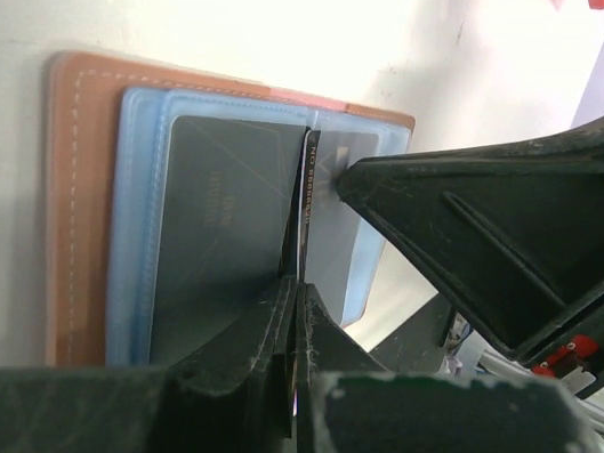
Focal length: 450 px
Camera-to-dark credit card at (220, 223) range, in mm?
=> That's 123 millimetres.
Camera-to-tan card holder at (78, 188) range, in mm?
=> That's 92 millimetres.
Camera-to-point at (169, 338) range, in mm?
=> That's 123 millimetres.
